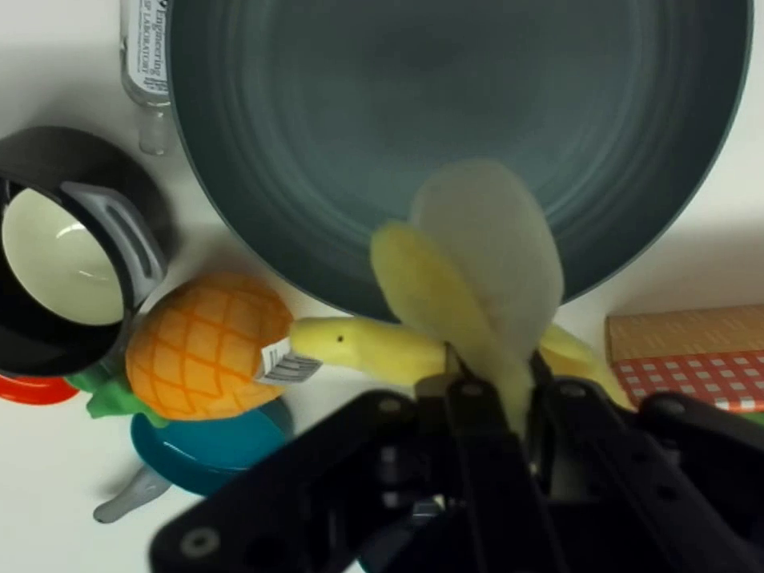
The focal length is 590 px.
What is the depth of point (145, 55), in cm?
28.8
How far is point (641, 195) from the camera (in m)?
0.30
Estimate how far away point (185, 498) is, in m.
0.52
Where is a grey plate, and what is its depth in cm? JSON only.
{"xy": [337, 94], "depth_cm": 29.8}
